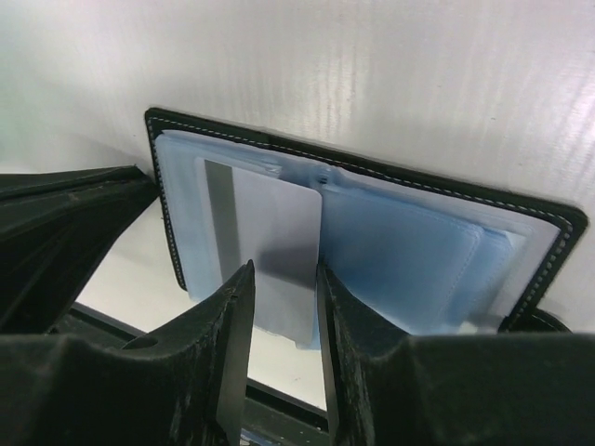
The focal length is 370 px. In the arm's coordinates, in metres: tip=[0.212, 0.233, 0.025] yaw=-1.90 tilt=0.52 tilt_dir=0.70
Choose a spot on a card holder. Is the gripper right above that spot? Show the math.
Card holder: at (447, 255)
Where the gripper would land: (290, 266)
Error right in the picture: about 0.057 m
Error up in the picture: about 0.024 m
Picture right, in the arm's axes = (cos(yaw), sin(yaw)) = (cos(-1.90), sin(-1.90)) = (-0.323, -0.946)
Picture up, in the arm's axes = (-sin(yaw), cos(yaw)) = (0.946, -0.323)
Move = error right * picture right + error up * picture up = 0.057 * (-0.323, -0.946) + 0.024 * (0.946, -0.323) = (0.004, -0.062) m
Target = tip + move = (0.212, 0.233) + (0.004, -0.062) = (0.216, 0.171) m
Distance to move = sqrt(0.004^2 + (-0.062)^2) = 0.062 m
Lined up (within 0.02 m)? 0.062 >= 0.02, so no
